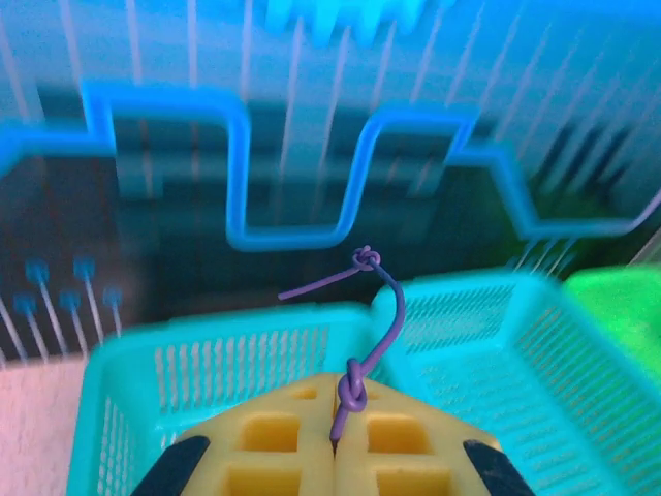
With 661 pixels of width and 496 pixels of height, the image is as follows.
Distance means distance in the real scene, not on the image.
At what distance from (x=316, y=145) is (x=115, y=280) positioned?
23.3 cm

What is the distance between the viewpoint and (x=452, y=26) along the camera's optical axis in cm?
32.6

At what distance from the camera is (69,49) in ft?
0.855

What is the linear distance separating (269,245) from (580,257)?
486mm

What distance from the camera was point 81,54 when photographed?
0.868 feet

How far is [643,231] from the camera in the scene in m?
0.613

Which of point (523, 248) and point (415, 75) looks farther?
point (523, 248)

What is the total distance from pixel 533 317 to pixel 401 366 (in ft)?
0.826

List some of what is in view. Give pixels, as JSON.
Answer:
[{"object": "purple cable", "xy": [364, 259]}]

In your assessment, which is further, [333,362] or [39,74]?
[333,362]

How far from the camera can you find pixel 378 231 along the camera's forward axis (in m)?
0.450

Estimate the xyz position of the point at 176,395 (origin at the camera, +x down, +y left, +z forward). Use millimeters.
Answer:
(142, 149, 385)

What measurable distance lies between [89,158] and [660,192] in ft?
2.285

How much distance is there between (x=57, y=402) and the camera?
39.2 cm

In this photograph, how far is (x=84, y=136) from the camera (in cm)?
29.7

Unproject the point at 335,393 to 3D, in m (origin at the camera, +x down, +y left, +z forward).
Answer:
(0.029, -0.001, 0.080)

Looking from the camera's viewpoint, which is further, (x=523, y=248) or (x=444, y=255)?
(x=523, y=248)

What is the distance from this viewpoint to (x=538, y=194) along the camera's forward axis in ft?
1.602
